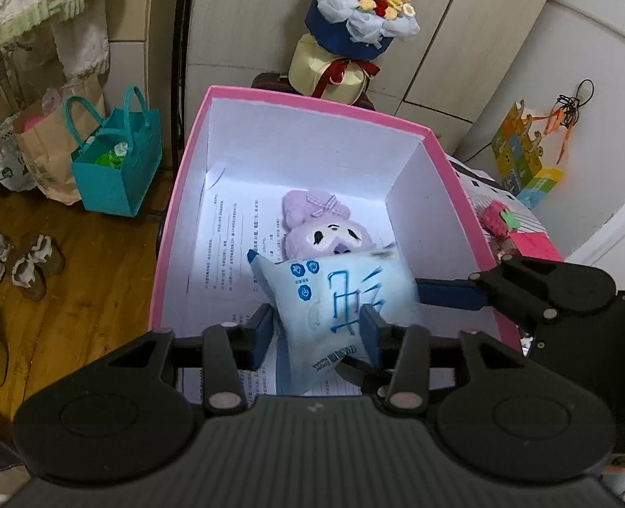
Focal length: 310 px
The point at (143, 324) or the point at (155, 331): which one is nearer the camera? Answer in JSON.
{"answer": "point at (155, 331)"}
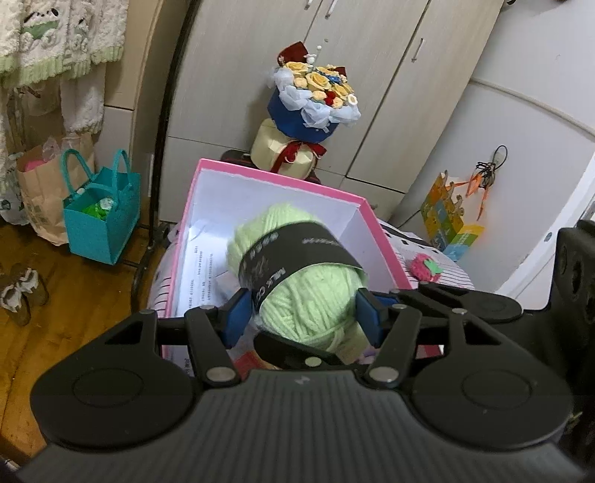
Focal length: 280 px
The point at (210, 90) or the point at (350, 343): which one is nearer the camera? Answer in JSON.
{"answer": "point at (350, 343)"}
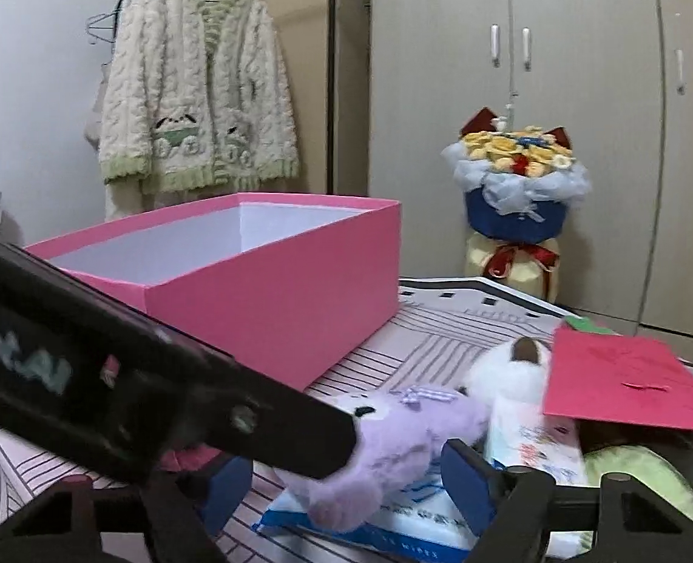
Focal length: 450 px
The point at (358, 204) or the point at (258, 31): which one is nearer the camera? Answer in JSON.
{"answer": "point at (358, 204)"}
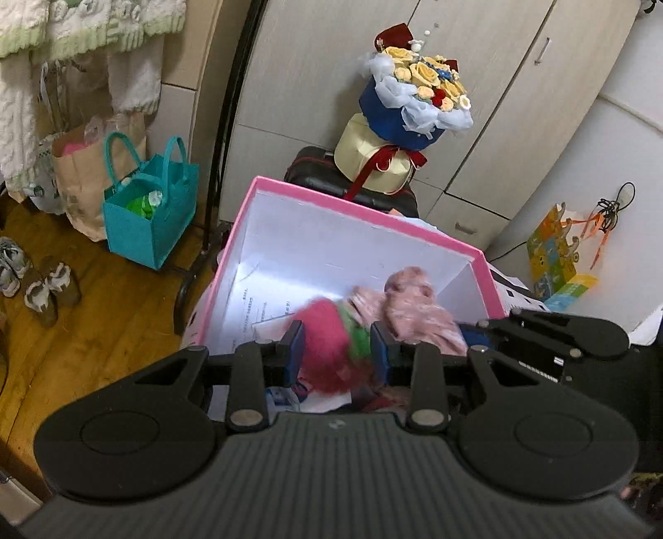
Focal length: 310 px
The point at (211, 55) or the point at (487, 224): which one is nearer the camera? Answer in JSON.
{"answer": "point at (211, 55)"}
